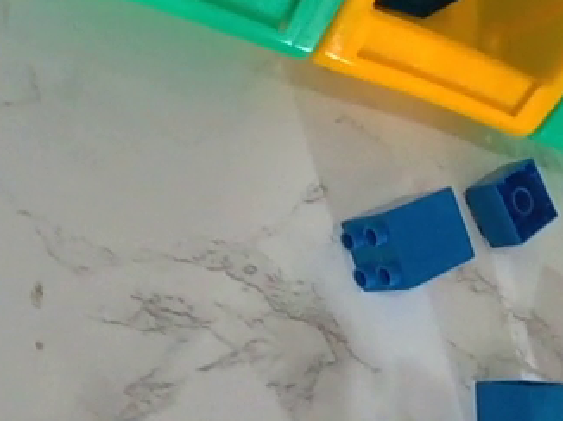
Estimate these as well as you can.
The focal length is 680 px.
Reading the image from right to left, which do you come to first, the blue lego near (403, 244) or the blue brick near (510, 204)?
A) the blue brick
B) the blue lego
A) the blue brick

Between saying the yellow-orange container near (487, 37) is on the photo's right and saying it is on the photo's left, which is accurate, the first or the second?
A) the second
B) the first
B) the first

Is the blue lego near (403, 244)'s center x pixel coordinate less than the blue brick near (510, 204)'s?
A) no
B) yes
B) yes

